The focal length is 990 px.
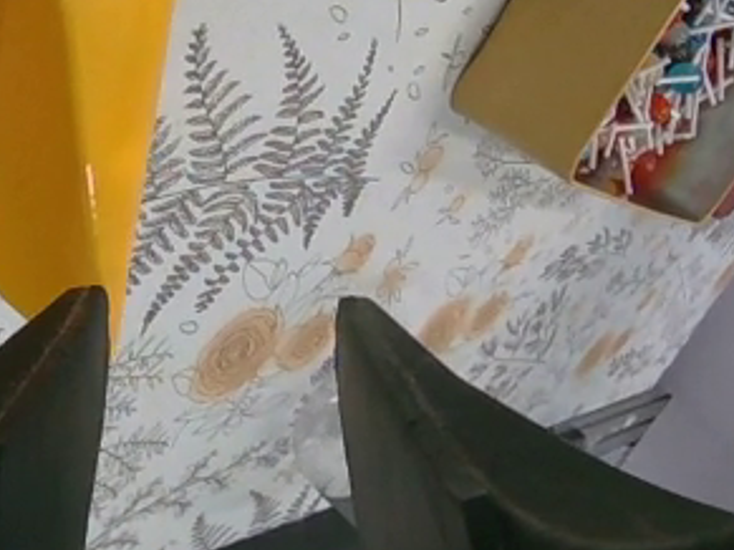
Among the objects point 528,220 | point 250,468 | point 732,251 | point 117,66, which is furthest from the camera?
point 732,251

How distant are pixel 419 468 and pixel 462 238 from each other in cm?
34.2

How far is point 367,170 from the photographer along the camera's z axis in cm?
33.4

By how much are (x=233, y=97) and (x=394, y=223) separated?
12.4 cm

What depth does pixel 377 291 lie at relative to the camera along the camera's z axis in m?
0.396

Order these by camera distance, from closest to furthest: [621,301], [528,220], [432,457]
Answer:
1. [432,457]
2. [528,220]
3. [621,301]

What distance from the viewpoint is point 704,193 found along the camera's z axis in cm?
48.4

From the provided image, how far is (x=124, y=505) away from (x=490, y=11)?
21.3 centimetres

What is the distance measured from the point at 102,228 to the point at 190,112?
103mm

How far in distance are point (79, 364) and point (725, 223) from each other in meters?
0.692

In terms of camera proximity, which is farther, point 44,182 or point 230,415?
point 230,415

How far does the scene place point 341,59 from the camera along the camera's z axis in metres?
0.286

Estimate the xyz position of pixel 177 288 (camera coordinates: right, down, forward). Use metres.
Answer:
(-0.057, 0.004, 0.294)

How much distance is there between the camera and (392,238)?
0.379 metres

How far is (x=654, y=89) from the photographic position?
1.404 ft

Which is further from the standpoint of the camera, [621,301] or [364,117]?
[621,301]

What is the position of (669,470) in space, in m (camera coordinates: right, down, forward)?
(0.275, 0.178, 0.973)

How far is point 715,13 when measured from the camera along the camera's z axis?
1.361 feet

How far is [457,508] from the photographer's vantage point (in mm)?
74

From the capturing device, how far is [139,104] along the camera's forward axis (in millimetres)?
145

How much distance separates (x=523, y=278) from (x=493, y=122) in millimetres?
182

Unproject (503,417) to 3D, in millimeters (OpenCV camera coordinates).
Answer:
(13, 13, 98)

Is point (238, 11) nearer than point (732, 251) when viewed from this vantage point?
Yes
